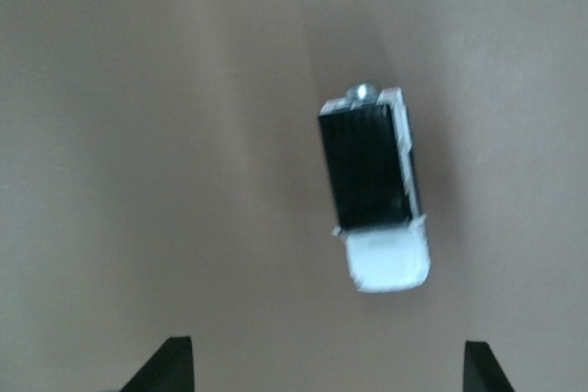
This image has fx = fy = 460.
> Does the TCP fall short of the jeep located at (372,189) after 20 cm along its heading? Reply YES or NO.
NO
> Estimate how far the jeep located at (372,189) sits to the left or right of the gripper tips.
1.7 cm to the right
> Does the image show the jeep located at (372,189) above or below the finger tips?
above
